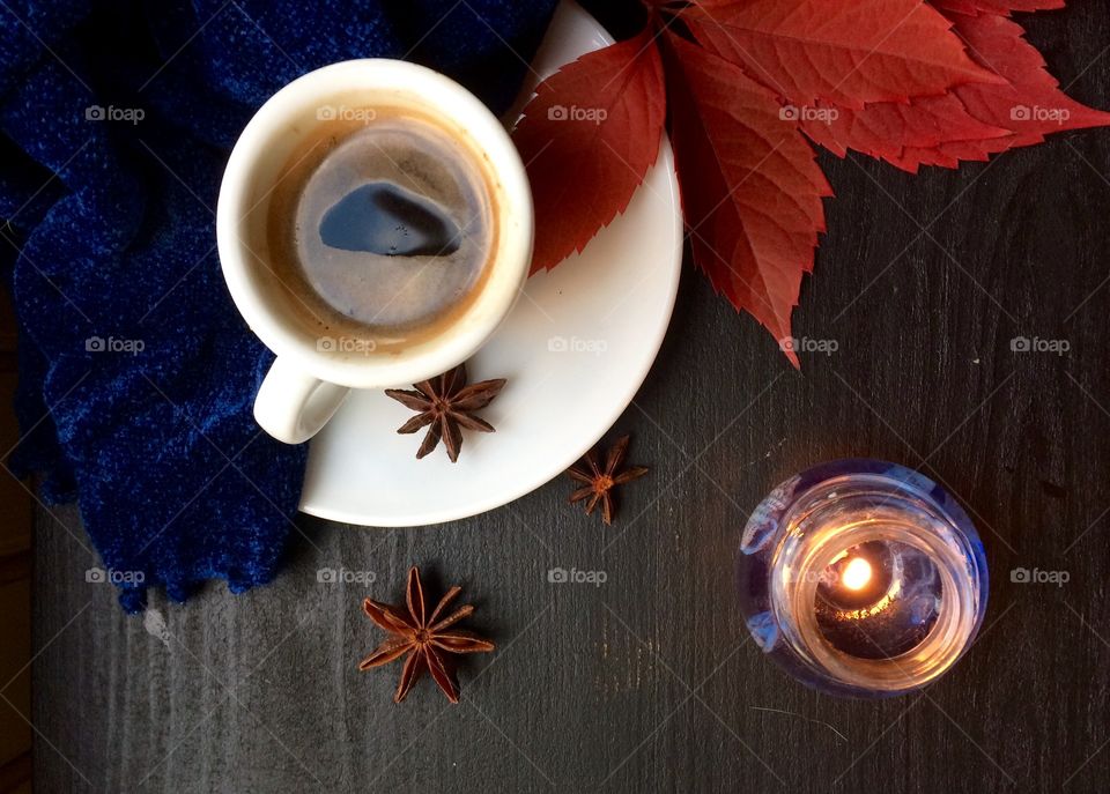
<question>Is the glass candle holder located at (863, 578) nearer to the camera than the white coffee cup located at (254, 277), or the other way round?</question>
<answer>white coffee cup</answer>
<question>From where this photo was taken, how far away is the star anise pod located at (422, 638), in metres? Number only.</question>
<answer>0.379</answer>
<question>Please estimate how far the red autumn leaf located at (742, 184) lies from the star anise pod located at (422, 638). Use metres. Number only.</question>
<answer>0.158</answer>
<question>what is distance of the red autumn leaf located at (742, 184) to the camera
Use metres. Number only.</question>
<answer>0.354</answer>
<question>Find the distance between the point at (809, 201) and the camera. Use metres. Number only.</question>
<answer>0.363</answer>
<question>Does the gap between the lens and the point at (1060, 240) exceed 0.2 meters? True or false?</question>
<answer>true</answer>
